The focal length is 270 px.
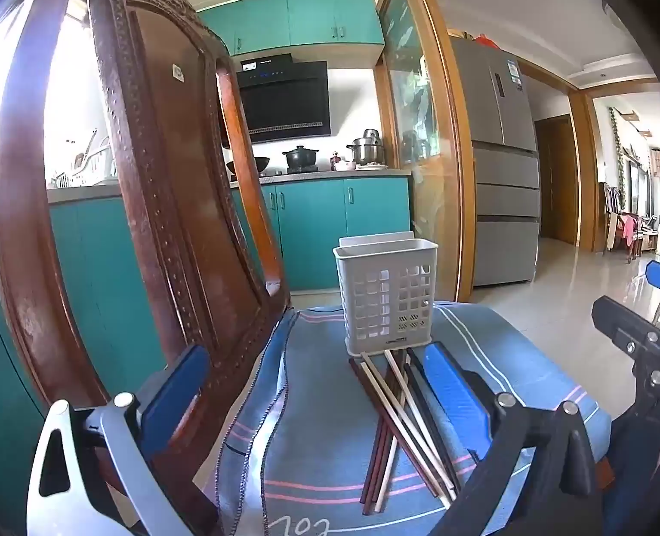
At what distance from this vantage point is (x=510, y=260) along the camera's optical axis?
1580 millimetres

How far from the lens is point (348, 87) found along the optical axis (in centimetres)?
187.8

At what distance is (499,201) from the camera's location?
147.5cm

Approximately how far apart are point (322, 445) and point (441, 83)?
4.435ft

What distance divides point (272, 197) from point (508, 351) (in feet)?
4.988

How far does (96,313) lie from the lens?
21.33 inches

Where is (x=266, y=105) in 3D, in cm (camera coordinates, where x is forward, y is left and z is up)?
(166.2, 45.9, 121.9)

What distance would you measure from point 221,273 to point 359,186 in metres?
1.449

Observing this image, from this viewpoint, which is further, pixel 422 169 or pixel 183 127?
pixel 422 169

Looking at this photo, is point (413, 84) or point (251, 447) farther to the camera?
point (413, 84)

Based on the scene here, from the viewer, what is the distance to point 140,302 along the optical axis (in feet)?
2.448

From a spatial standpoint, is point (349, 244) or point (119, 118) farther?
point (349, 244)

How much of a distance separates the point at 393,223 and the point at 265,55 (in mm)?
1572

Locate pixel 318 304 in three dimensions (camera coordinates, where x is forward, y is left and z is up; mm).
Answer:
(1617, 72, -227)

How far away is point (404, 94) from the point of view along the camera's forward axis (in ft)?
4.712

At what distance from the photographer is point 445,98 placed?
93.1 cm

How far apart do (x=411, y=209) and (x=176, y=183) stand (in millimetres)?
1642

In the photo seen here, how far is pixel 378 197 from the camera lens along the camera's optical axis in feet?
5.284

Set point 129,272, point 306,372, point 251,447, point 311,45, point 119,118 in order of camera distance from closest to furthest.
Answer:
point 119,118 → point 251,447 → point 306,372 → point 129,272 → point 311,45

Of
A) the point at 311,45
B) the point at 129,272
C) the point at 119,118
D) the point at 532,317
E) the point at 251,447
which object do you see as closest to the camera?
the point at 119,118

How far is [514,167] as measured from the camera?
1.409 m

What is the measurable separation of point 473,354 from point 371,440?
210 mm

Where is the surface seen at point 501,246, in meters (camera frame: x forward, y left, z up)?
(1.545, -1.182, 0.152)
